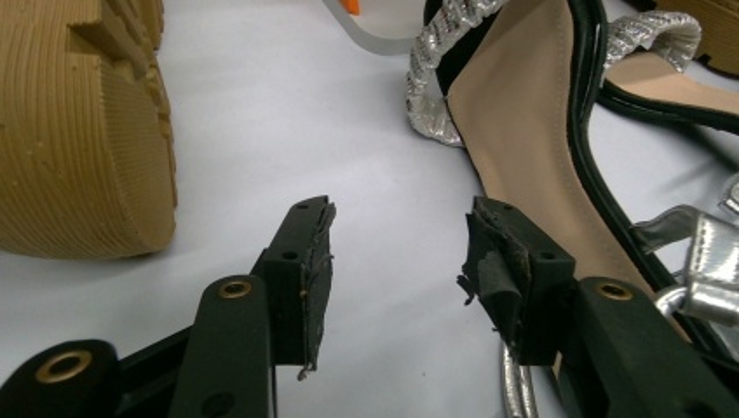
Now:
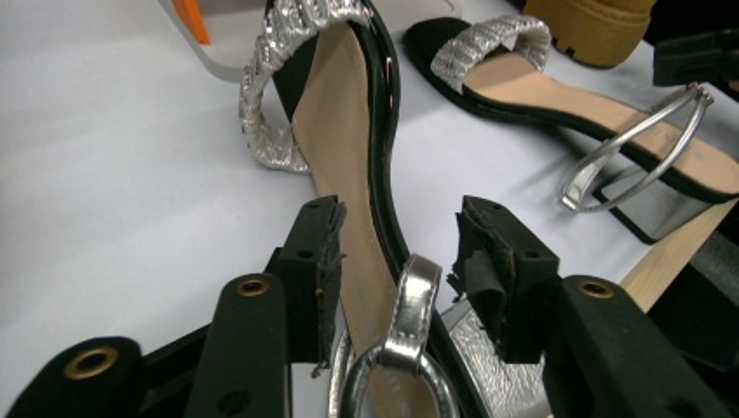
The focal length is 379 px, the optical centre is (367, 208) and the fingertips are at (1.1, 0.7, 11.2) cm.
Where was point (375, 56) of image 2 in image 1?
[585, 18]
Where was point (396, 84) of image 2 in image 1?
[603, 51]
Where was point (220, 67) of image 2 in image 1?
[370, 36]
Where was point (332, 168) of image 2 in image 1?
[498, 137]
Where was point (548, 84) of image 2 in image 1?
[691, 85]
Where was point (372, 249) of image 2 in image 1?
[578, 212]
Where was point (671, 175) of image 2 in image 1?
out of view
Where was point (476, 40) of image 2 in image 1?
[627, 32]
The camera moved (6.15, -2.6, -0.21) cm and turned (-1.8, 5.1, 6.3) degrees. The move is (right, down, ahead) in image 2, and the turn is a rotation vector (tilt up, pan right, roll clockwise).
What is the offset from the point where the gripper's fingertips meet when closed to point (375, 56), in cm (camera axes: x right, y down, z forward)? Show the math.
Match in image 1: (585, 18)
Lens distortion: small
Corrected for the turn = (585, 18) rotated by (1.8, -5.1, -6.3) degrees = (524, -9)
Disparity in x = 524 − 375 = 149 px
Pixels from centre = 524 − 367 = 157 px
Depth = (focal length × move right − pixels from centre × move ahead) ÷ disparity = (379 × 6.15 − 157 × (-0.21)) ÷ 149 = (2330.85 − (-32.97)) ÷ 149 = 2363.82 ÷ 149 = 15.9 cm
Right of the camera = (x − centre x) × depth ÷ focal length = (375 − 367) × 15.9 ÷ 379 = 0.3 cm
Down from the camera = (y − centre y) × depth ÷ focal length = (56 − 208) × 15.9 ÷ 379 = -6.4 cm
Offset = (right, down, depth) − fingertips = (0.3, -6.4, 15.9) − (1.1, 0.7, 11.2) = (-0.8, -7.1, 4.7) cm
If I closed now, would that point be between the fingertips? no
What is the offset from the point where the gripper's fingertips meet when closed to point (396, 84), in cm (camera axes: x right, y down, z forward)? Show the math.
Match in image 1: (603, 51)
Lens distortion: small
Corrected for the turn = (603, 51) rotated by (1.8, -5.1, -6.3) degrees = (543, 22)
Disparity in x = 543 − 396 = 147 px
Pixels from centre = 543 − 367 = 176 px
Depth = (focal length × move right − pixels from centre × move ahead) ÷ disparity = (379 × 6.15 − 176 × (-0.21)) ÷ 147 = (2330.85 − (-36.96)) ÷ 147 = 2367.81 ÷ 147 = 16.1 cm
Right of the camera = (x − centre x) × depth ÷ focal length = (396 − 367) × 16.1 ÷ 379 = 1.2 cm
Down from the camera = (y − centre y) × depth ÷ focal length = (84 − 208) × 16.1 ÷ 379 = -5.3 cm
Offset = (right, down, depth) − fingertips = (1.2, -5.3, 16.1) − (1.1, 0.7, 11.2) = (0.1, -6.0, 4.9) cm
If I closed now, would that point be between the fingertips? no
